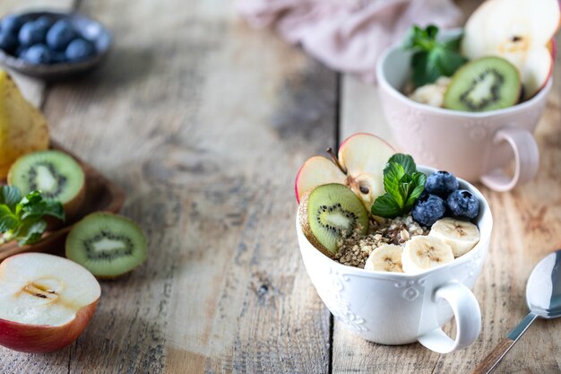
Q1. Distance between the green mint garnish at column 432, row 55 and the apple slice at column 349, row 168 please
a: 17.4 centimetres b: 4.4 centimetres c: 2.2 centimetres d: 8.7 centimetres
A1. a

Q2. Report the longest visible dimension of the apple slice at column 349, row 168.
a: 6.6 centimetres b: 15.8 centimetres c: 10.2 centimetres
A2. a

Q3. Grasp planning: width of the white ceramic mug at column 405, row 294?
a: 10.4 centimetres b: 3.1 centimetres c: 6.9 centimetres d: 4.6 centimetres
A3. a

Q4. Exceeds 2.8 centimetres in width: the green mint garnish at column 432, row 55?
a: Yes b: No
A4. a

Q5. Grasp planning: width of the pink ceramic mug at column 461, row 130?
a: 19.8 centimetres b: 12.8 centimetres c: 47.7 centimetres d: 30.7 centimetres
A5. b

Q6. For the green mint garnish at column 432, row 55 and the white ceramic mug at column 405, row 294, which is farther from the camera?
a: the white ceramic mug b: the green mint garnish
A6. b

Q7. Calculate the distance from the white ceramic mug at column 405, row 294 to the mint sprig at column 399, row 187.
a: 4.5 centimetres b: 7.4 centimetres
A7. b

